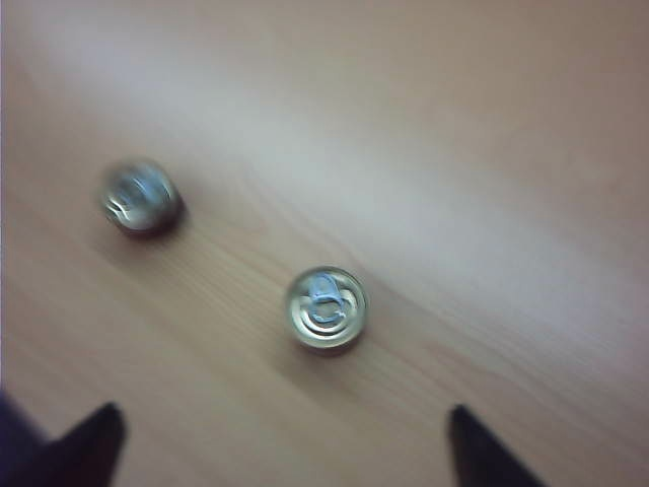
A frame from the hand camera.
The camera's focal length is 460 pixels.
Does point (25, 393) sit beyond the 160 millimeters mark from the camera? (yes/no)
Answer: yes
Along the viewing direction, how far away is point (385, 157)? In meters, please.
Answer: 0.382 meters
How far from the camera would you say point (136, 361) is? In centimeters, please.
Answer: 31.1 centimeters
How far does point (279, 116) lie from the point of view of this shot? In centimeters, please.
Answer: 40.1 centimeters
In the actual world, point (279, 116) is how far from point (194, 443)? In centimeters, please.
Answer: 26.4 centimeters
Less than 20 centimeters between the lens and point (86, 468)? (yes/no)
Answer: yes
